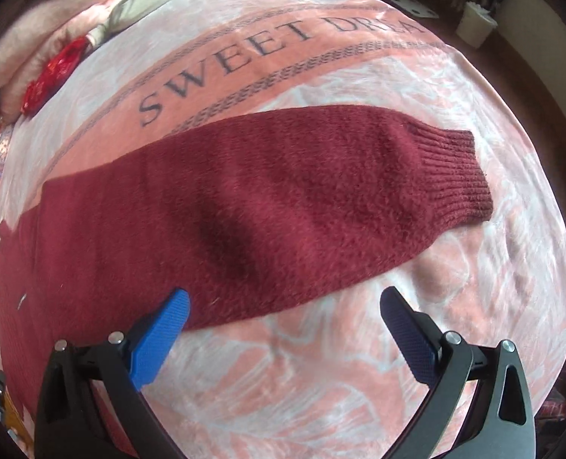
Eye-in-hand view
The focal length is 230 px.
How far back from the point at [259, 370] is the point at [158, 100] along the optical axis?
A. 0.069 metres
B. 0.044 metres
Answer: B.
Length of the straight line joining the point at [259, 370] and the bedspread near [322, 374]?
A. 0.016 metres
B. 0.035 metres
C. 0.053 metres
D. 0.024 metres
Answer: B.
what is distance between the point at [392, 304] and the point at [182, 280]
A. 0.073 metres
B. 0.048 metres
C. 0.032 metres
D. 0.110 metres
Answer: D.
whether the point at [462, 118] is farther from the viewer than the point at [392, 304]
A. No
B. Yes
Answer: B.
Work out how far the bedspread near [322, 374] is from the camera's viewpoint.
A. 0.110 metres
B. 0.010 metres
C. 0.023 metres
D. 0.050 metres
Answer: A.
I want to know how far the point at [462, 118] is from the point at [293, 339].
A. 0.046 metres
B. 0.200 metres
C. 0.416 metres
D. 0.096 metres
Answer: B.
Quick one: depth of the point at [182, 280]?
A. 0.175 metres
B. 0.056 metres
C. 0.082 metres
D. 0.120 metres
Answer: D.
Work out how far the point at [160, 184] is from the camera's viewpoint.
A. 0.135 metres
B. 0.068 metres
Answer: A.
